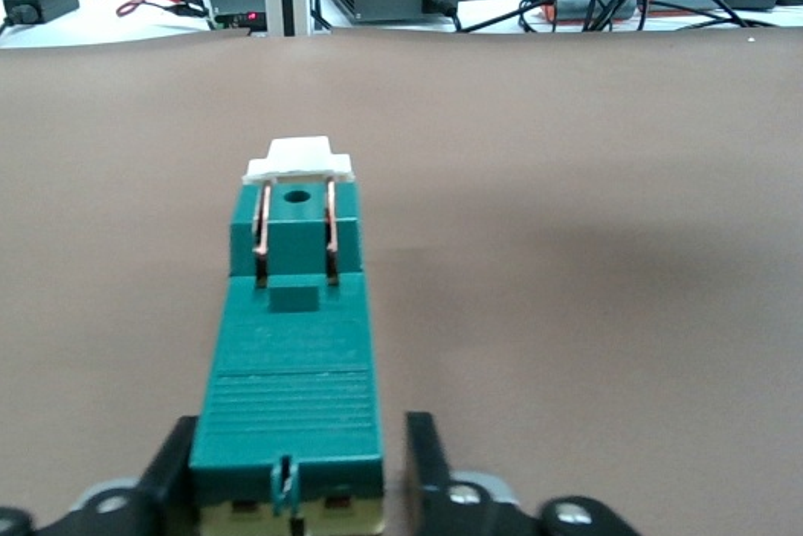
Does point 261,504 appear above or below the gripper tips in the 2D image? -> below
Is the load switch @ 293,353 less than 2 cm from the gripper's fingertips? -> no
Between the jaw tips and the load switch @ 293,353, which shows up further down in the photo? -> the jaw tips
